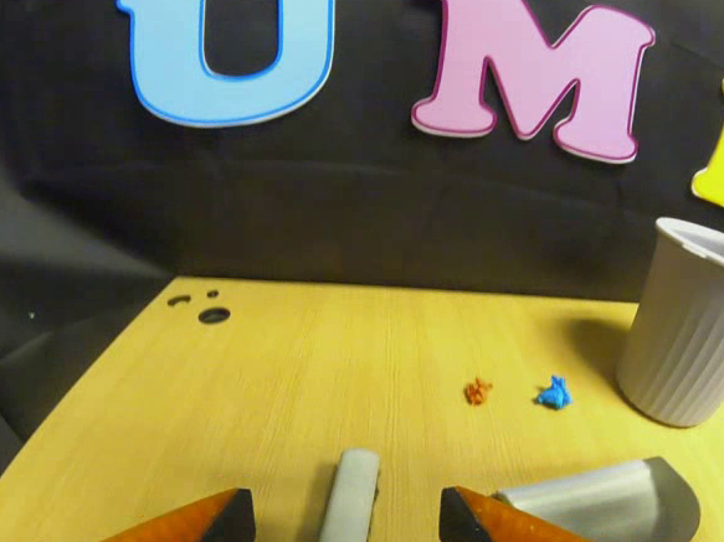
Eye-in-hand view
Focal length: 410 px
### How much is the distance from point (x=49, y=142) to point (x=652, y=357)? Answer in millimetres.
Estimated: 1000mm.

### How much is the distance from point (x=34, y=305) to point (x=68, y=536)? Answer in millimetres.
Estimated: 504mm.

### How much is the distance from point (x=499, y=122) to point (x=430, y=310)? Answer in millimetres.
Estimated: 355mm.

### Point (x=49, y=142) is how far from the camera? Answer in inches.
It's 19.6in away.

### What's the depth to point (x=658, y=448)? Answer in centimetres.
36.7cm.

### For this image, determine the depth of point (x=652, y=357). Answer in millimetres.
Its depth is about 406mm.

